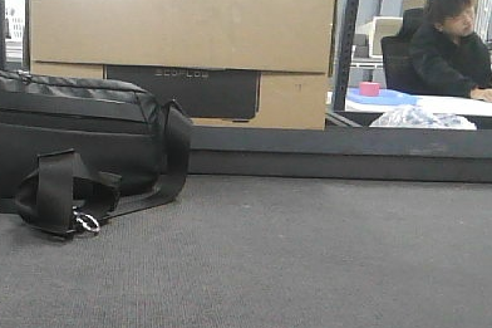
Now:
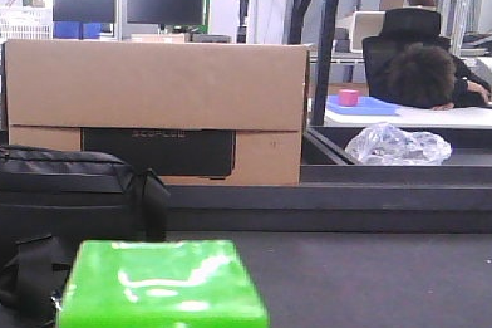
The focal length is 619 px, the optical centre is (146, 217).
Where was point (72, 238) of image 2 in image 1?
[94, 164]
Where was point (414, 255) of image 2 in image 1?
[444, 197]
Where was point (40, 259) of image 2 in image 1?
[61, 171]
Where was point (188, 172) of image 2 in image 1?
[211, 114]
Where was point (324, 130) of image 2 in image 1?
[345, 113]
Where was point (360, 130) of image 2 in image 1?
[382, 113]
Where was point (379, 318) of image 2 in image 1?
[410, 240]
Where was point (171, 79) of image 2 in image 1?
[196, 16]
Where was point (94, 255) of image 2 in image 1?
moved
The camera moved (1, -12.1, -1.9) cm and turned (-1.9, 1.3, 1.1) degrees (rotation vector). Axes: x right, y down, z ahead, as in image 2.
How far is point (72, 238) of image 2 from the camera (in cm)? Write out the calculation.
In image 1: (94, 164)
Lens distortion: small
With the camera's turn undone = (94, 164) rotated by (1.9, -1.3, -1.1) degrees = (78, 144)
Parallax in y = 144 − 238 = -94 px
Pixels from centre = 144 − 217 = -73 px
Depth = (focal length × move down − pixels from centre × move ahead) / parallax = (619 × (-12.1) − (-73) × (-1.9)) / (-94) = (-7489.9 − 138.7) / (-94) = -7628.6 / (-94) = 81.2 cm
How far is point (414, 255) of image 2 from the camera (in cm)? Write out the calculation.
In image 1: (444, 197)
Lens distortion: small
With the camera's turn undone = (444, 197) rotated by (1.9, -1.3, -1.1) degrees = (427, 171)
Parallax in y = 171 − 255 = -84 px
Pixels from centre = 171 − 217 = -46 px
Depth = (focal length × move down − pixels from centre × move ahead) / parallax = (619 × (-12.1) − (-46) × (-1.9)) / (-84) = (-7489.9 − 87.4) / (-84) = -7577.3 / (-84) = 90.2 cm
